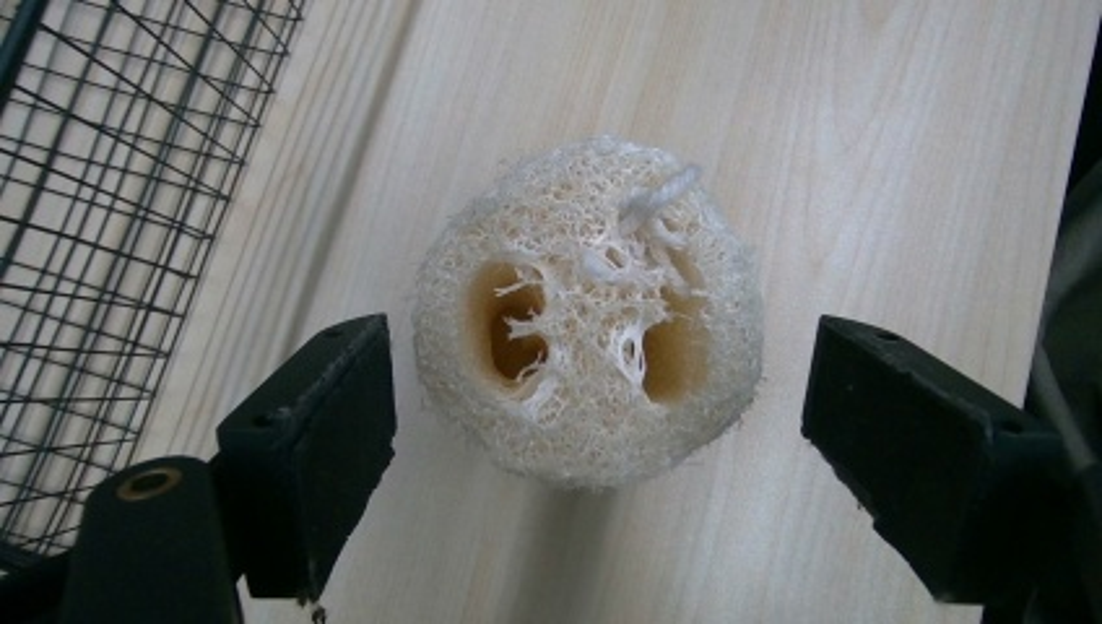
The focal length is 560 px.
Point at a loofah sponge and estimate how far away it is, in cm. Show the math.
Position in the image: (586, 313)
Edge pixels: (441, 412), (729, 230)
Apparent span = √((729 - 441)² + (412 - 230)²) = 341 px
Real span ≈ 5.8 cm
Distance from the camera = focal length × real span / apparent span = 560 × 5.8 / 341 = 9.5 cm
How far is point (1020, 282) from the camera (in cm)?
17.0
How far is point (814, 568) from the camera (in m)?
0.163
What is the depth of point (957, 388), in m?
0.071
